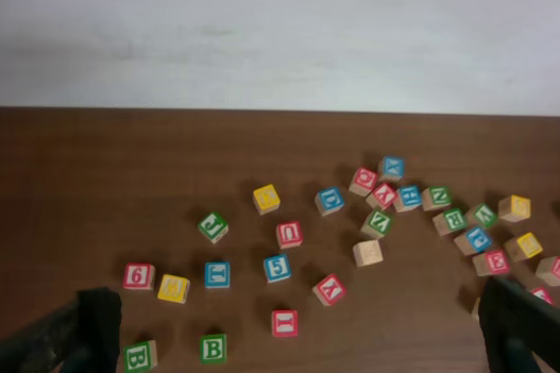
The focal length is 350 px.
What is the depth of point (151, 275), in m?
0.45
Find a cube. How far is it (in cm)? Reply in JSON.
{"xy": [329, 289], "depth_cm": 46.0}
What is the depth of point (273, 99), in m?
0.56
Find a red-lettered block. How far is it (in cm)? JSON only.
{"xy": [285, 318], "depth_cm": 44.1}
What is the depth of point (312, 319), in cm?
47.3
